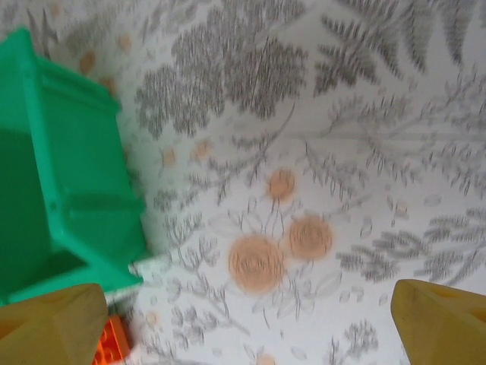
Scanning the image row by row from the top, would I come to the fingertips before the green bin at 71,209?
No.

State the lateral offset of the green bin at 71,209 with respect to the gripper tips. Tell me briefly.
Estimate: 10.1cm left.

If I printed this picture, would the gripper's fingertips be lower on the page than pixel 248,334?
No.

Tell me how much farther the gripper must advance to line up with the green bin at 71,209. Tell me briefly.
Around 7.9cm to go.

